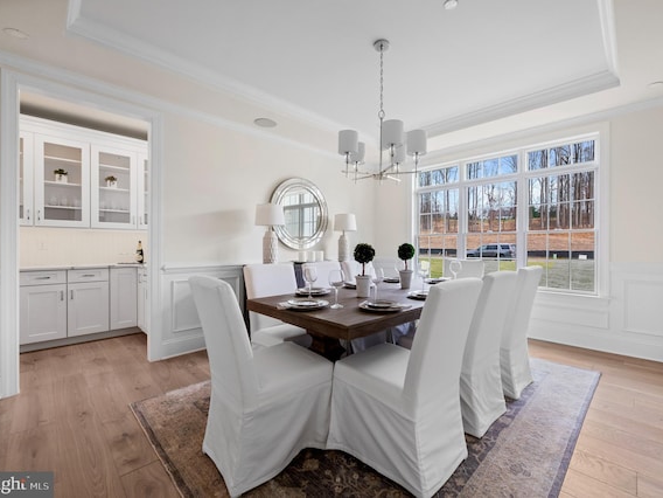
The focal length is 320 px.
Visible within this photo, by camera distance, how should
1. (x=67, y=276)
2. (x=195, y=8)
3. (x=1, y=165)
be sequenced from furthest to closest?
(x=67, y=276) → (x=1, y=165) → (x=195, y=8)

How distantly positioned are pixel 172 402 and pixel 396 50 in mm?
3142

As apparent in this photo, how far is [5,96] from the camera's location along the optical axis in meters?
2.54

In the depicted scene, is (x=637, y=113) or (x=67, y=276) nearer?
(x=637, y=113)

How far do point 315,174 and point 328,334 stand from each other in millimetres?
3428

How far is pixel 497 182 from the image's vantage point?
4.27 m

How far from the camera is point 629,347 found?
317cm

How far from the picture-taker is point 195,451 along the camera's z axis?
1799 millimetres

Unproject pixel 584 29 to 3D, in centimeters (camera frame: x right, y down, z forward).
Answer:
(181, -156, 219)

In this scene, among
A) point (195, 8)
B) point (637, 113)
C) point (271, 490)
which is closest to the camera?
point (271, 490)

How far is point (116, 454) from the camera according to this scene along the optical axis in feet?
5.97

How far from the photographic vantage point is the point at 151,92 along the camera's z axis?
310 centimetres

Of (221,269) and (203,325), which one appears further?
(221,269)

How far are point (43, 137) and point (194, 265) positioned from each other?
90.5 inches

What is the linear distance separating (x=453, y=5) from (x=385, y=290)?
2047 mm

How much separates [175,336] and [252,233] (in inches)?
56.0

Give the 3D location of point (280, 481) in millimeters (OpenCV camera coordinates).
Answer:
(-241, 1124, 1566)

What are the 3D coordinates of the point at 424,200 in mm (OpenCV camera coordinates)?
(1530, -792, 5147)

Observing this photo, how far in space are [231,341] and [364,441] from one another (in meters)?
0.86

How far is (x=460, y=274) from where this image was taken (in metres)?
3.34

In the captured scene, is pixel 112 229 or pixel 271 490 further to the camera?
pixel 112 229

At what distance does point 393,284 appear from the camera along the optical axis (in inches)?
121

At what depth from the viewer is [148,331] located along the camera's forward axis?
128 inches
